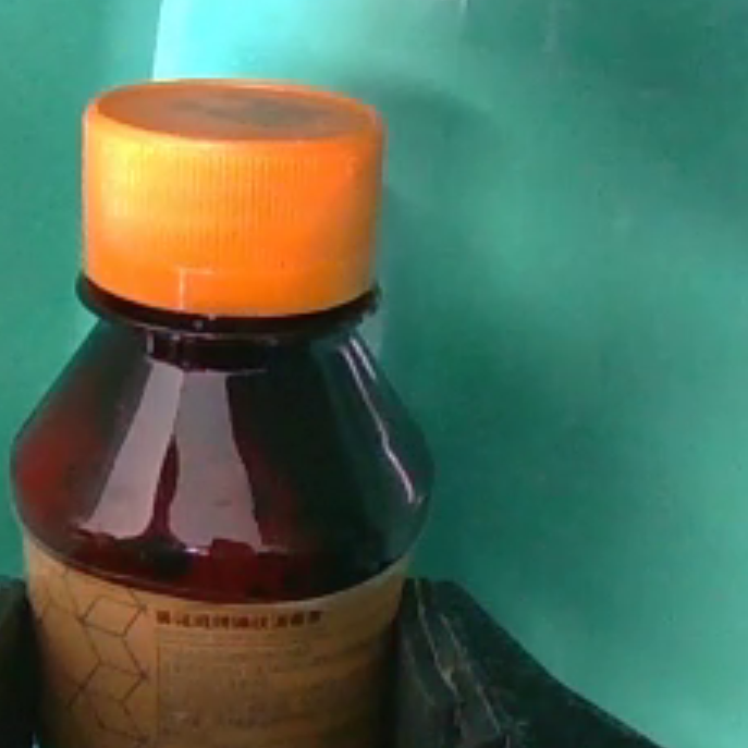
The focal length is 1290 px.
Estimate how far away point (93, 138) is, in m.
0.114
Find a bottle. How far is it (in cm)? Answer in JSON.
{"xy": [223, 462], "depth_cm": 11.7}
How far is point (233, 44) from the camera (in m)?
0.176
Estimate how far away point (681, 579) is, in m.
0.167
